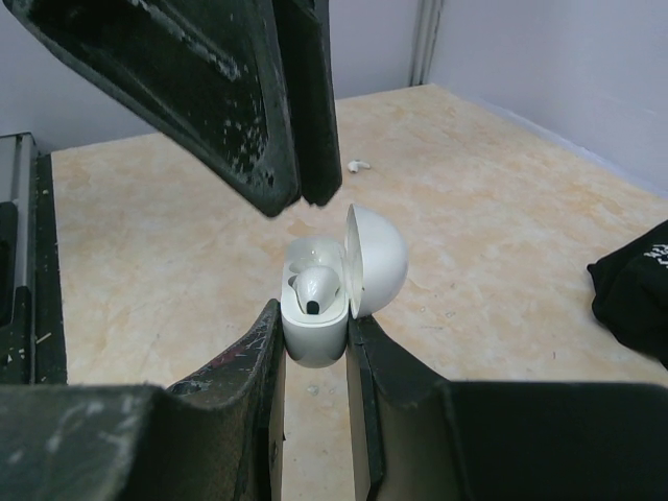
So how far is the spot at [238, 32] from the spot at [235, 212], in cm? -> Around 39.8 cm.
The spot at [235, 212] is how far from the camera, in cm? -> Approximately 48.4 cm.
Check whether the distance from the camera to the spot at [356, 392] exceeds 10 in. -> no
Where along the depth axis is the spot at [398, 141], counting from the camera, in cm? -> Maybe 63.9 cm.
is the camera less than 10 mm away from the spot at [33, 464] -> no
